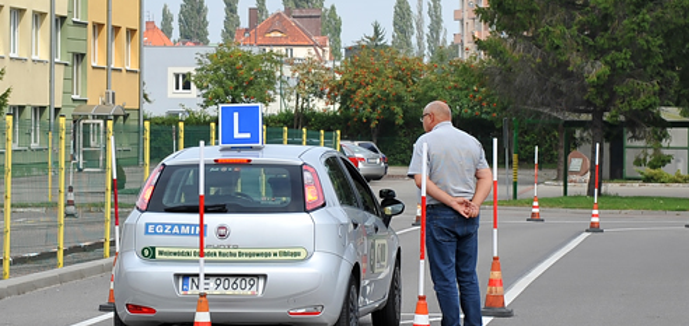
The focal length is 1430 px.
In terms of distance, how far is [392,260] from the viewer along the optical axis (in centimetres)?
1127

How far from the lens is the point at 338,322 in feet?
31.2

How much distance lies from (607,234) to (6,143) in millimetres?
12545

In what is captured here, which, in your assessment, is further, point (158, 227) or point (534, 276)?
point (534, 276)

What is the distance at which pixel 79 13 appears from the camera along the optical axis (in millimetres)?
52308

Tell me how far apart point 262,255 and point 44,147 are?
9076 millimetres

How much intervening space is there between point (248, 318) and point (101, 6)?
46.1 metres

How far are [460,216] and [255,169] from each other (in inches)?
57.2

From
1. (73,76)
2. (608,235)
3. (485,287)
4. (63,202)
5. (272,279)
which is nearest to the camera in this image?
(272,279)

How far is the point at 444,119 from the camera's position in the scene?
33.9 ft

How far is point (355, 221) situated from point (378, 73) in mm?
57512

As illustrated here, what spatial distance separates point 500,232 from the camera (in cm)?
2530

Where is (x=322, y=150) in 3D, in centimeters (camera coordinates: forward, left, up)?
(1051, 16, 9)

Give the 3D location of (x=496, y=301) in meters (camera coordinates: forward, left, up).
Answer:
(12.49, -1.32, -1.21)

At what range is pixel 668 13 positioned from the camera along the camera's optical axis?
38.2m

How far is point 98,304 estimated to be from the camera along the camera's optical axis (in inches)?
533

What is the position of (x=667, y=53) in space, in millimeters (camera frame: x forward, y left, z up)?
(39564, -8919, 3018)

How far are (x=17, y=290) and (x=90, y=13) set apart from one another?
39.6m

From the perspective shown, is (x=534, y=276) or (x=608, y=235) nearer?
(x=534, y=276)

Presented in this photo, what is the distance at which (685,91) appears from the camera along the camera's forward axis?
39.7 m

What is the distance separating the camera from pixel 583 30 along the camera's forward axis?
41251mm

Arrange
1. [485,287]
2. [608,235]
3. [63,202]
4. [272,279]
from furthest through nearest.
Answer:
[608,235]
[63,202]
[485,287]
[272,279]

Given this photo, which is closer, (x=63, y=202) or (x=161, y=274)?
(x=161, y=274)
